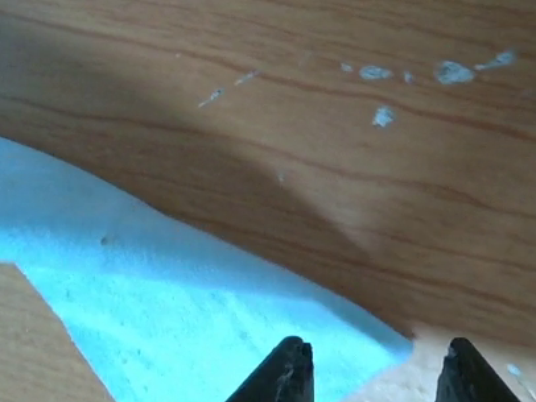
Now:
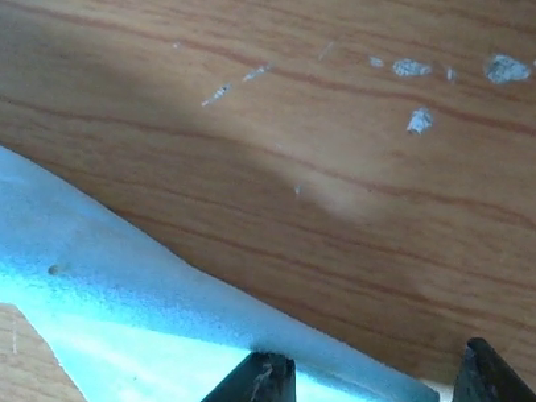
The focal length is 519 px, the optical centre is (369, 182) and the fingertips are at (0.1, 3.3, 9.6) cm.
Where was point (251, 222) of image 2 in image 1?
[240, 206]
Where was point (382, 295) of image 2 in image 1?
[352, 268]
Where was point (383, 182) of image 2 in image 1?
[353, 169]
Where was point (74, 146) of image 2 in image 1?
[87, 143]
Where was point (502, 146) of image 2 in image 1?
[451, 137]
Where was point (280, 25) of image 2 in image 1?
[266, 38]
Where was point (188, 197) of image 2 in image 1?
[185, 185]
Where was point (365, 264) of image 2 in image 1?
[338, 240]
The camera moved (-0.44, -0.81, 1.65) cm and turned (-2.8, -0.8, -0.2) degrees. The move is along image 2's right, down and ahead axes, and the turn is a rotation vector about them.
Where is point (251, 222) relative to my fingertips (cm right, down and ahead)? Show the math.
In image 1: (240, 206)
Lens distortion: small
Without the rotation = (240, 206) rotated by (2.8, 0.8, 0.2) degrees = (248, 180)
Parallax in y = 180 − 222 = -42 px
Pixels from centre = 180 − 182 = -2 px
Depth = (focal length × move down − pixels from centre × move ahead) ÷ parallax = (519 × (-0.81) − (-2) × 1.65) ÷ (-42) = (-420.39 − (-3.3)) ÷ (-42) = -417.09 ÷ (-42) = 9.9 cm
Right of the camera = (x − centre x) × depth ÷ focal length = (251 − 369) × 9.9 ÷ 519 = -2.3 cm
Down from the camera = (y − centre y) × depth ÷ focal length = (222 − 182) × 9.9 ÷ 519 = 0.8 cm
Offset = (right, down, depth) − fingertips = (-2.3, 0.8, 9.9) − (0.1, 3.3, 9.6) = (-2.4, -2.5, 0.3) cm
Would closing now pinch that exact spot? no
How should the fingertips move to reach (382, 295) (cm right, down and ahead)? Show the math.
In image 1: (352, 268)
Lens distortion: small
Without the rotation = (352, 268) rotated by (2.8, 0.8, 0.2) degrees = (359, 242)
Parallax in y = 242 − 295 = -53 px
Pixels from centre = 242 − 182 = 60 px
Depth = (focal length × move down − pixels from centre × move ahead) ÷ parallax = (519 × (-0.81) − 60 × 1.65) ÷ (-53) = (-420.39 − 99) ÷ (-53) = -519.39 ÷ (-53) = 9.8 cm
Right of the camera = (x − centre x) × depth ÷ focal length = (382 − 369) × 9.8 ÷ 519 = 0.2 cm
Down from the camera = (y − centre y) × depth ÷ focal length = (295 − 182) × 9.8 ÷ 519 = 2.1 cm
Offset = (right, down, depth) − fingertips = (0.2, 2.1, 9.8) − (0.1, 3.3, 9.6) = (0.1, -1.2, 0.2) cm
Would closing now pinch that exact spot? maybe
